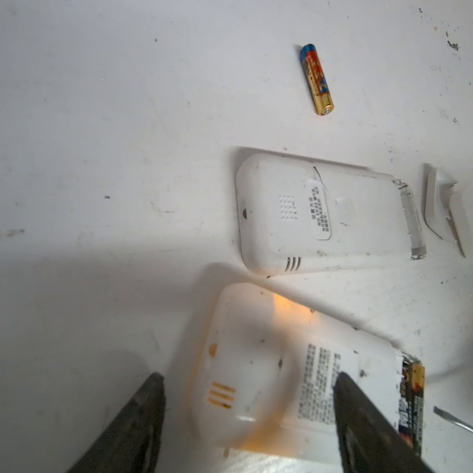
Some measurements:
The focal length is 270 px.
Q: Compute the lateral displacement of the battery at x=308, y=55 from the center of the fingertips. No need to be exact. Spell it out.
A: Four centimetres to the right
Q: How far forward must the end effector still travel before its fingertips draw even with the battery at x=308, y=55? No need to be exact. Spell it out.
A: Fourteen centimetres
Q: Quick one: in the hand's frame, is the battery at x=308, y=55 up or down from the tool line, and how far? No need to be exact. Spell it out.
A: Eleven centimetres up
